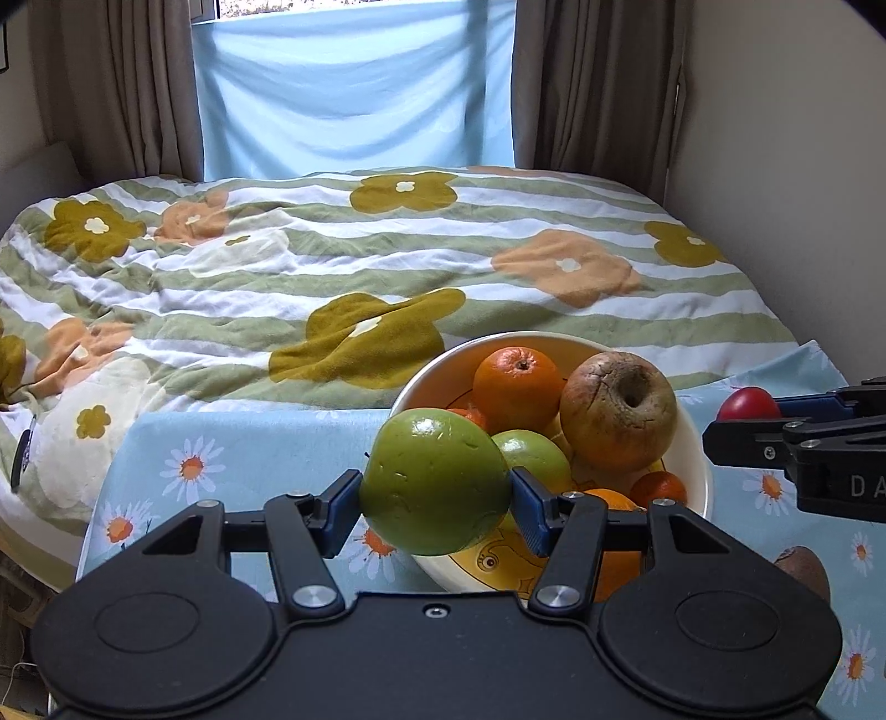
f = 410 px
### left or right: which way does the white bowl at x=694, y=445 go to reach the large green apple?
Left.

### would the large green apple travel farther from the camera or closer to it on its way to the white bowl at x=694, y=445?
Farther.

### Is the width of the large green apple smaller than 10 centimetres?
Yes.

